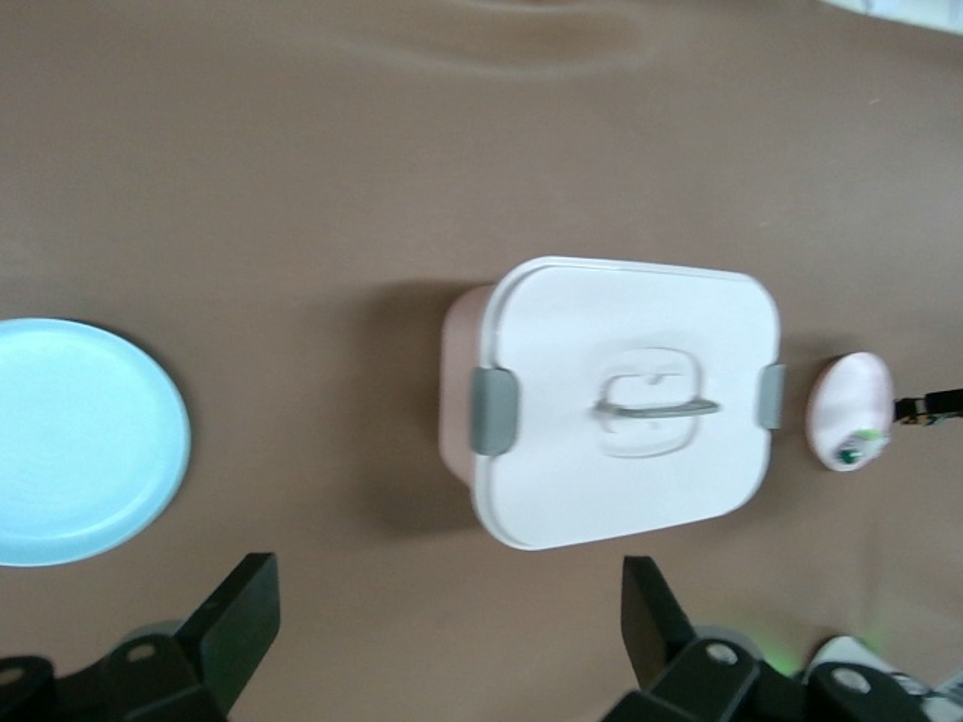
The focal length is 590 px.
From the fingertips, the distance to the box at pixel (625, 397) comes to 35 cm.
